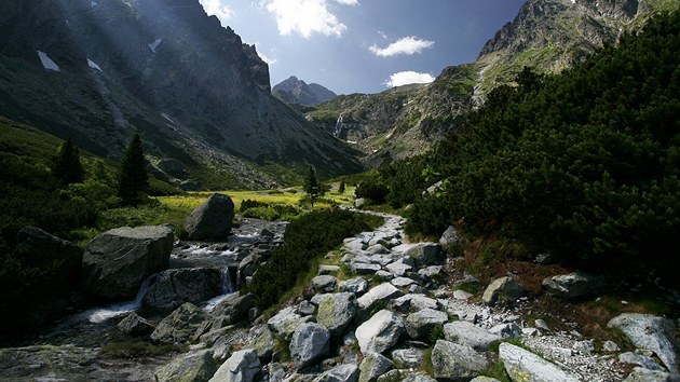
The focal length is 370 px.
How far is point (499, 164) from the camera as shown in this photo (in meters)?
11.8

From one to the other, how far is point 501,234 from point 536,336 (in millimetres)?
4198

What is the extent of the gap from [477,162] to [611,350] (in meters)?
10.4

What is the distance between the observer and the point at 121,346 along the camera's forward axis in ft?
41.7

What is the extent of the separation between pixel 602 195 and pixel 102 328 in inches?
700

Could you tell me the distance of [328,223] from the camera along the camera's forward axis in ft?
64.0

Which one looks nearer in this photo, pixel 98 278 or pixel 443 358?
pixel 443 358

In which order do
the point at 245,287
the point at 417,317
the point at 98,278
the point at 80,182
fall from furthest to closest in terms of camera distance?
the point at 80,182 → the point at 98,278 → the point at 245,287 → the point at 417,317

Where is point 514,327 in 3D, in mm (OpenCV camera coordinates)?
(3719, 2913, 7812)

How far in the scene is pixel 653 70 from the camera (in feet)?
37.3

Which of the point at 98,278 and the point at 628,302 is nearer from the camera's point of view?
the point at 628,302

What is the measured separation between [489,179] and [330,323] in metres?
6.81

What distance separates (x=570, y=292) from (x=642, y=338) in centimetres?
170

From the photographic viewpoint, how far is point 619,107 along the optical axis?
11156 mm

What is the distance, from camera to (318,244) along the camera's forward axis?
648 inches

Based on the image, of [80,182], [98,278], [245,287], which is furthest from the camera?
[80,182]

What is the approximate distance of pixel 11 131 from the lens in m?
70.3

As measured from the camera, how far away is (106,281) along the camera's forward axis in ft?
57.9

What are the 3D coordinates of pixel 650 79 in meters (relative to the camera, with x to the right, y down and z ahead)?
(9.42, -3.39, 11.12)

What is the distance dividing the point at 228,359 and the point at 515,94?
72.9 feet

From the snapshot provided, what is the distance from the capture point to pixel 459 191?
1380 cm

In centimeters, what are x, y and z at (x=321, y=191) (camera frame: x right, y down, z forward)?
(-377, 11, 7312)

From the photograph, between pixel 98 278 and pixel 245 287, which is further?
pixel 98 278
